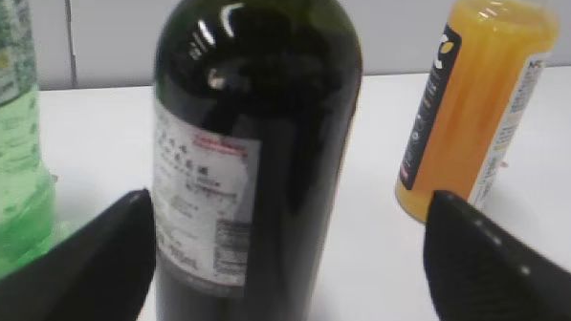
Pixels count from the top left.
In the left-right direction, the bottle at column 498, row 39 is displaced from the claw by 9.4 centimeters right.
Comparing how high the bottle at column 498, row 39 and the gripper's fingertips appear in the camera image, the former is higher.
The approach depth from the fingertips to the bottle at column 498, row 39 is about 10.6 centimeters.
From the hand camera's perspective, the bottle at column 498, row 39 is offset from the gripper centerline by 2.4 centimeters up.
